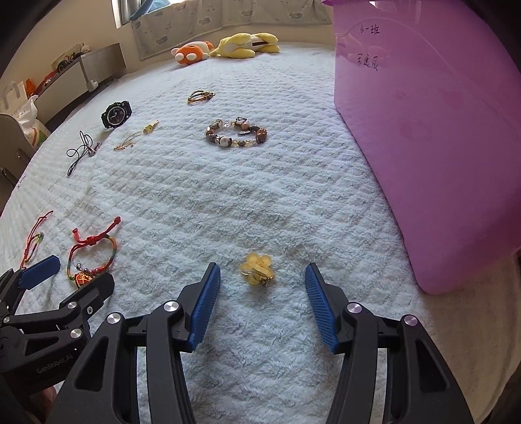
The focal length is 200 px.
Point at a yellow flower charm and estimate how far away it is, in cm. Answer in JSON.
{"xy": [256, 267], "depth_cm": 11.8}
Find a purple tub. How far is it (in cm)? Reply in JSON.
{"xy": [411, 113], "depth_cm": 8.5}
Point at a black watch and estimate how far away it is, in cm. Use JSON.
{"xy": [118, 112], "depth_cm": 27.0}
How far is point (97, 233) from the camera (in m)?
0.14
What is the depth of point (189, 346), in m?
0.06
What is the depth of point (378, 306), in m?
0.10
